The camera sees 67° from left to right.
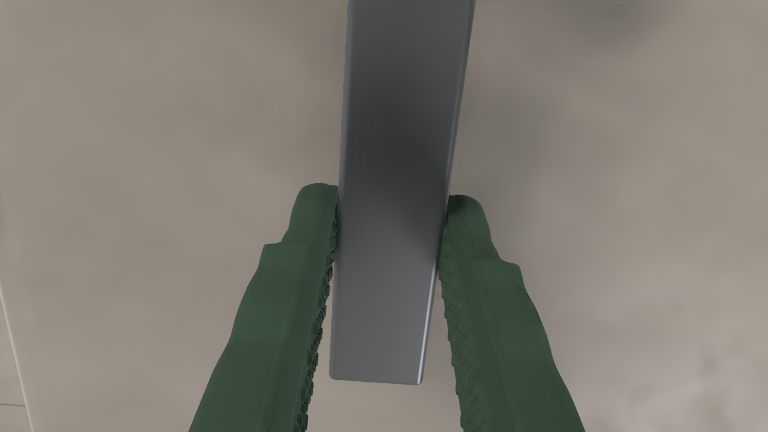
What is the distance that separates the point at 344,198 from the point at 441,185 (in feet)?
0.080

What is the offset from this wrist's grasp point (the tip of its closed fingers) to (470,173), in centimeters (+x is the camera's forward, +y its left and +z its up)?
(3.7, -2.9, 1.5)

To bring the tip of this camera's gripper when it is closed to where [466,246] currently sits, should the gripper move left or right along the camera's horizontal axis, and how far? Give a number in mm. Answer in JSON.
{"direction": "right", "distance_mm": 18}

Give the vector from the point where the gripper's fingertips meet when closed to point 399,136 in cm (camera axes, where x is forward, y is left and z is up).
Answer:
(-2.9, -0.2, 1.9)

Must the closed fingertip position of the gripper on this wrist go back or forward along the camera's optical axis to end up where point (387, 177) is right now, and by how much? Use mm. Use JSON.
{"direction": "back", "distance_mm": 24}

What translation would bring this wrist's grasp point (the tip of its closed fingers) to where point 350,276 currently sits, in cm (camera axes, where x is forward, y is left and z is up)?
(-1.2, 1.0, -1.6)

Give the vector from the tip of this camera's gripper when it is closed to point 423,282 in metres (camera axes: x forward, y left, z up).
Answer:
(-0.012, -0.009, -0.018)

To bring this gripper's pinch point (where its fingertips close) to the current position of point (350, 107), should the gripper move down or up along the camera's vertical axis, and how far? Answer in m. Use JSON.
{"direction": "up", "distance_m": 0.025}

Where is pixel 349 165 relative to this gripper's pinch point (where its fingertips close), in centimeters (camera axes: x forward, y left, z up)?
(-2.6, 1.0, 1.2)

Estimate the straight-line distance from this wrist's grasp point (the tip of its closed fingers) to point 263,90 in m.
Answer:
0.064

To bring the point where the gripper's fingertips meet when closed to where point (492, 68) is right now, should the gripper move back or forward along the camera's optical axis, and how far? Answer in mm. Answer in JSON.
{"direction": "forward", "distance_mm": 22}

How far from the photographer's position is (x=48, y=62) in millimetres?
190

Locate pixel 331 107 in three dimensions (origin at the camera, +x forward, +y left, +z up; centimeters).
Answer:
(19.6, 1.8, 3.6)

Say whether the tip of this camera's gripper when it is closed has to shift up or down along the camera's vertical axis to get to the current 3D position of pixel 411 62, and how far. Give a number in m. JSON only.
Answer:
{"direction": "up", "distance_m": 0.035}

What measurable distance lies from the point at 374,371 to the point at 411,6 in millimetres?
101

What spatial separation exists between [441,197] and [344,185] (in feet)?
0.080

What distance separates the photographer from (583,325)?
0.766 ft

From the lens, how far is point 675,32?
185 mm

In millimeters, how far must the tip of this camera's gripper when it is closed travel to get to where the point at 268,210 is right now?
62

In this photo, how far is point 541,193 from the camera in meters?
0.209
